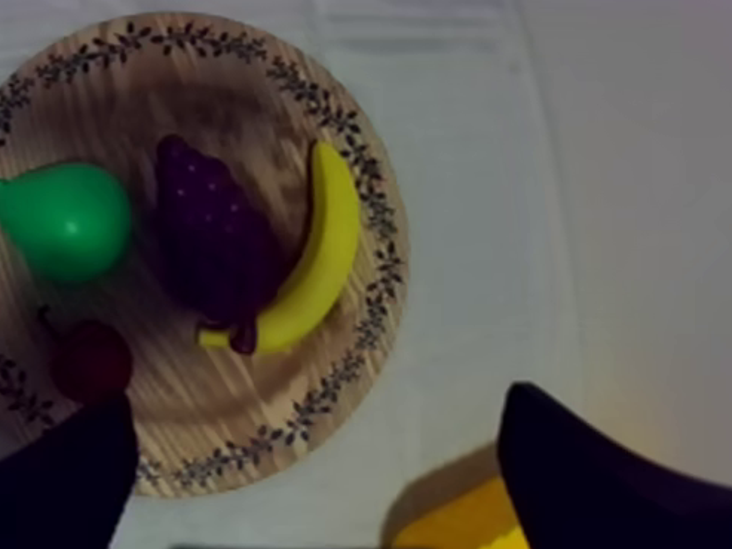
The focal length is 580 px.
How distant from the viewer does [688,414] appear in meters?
0.433

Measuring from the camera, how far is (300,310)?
34.1 centimetres

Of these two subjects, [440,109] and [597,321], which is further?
[597,321]

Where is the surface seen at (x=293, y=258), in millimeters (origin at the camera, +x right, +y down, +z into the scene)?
(-47, -10, 371)

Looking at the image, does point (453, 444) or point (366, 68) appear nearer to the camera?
point (366, 68)

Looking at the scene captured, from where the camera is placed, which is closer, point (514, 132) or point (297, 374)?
point (297, 374)

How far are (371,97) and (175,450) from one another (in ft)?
0.905

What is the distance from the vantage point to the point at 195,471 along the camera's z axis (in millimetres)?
333

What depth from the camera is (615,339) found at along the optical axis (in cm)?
48.4

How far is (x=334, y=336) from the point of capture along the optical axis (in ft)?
1.247

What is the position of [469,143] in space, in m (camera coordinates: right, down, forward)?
(0.083, -0.104, 0.445)

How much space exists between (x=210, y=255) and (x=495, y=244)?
241mm

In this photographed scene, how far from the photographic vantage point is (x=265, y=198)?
365mm

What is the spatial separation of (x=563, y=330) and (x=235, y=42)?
0.361 meters

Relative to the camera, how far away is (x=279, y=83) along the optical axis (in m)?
0.363

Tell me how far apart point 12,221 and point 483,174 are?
13.42 inches

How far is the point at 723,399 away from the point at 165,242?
43.7 cm

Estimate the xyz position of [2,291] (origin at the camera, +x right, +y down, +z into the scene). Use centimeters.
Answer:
(-20.8, 1.0, 28.4)

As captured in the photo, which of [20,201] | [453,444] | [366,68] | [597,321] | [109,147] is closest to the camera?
[20,201]

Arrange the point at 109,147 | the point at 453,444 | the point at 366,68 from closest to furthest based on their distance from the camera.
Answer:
the point at 109,147, the point at 366,68, the point at 453,444

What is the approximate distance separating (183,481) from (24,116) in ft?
0.798

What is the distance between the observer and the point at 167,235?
31.2 cm

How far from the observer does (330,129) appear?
1.241 feet
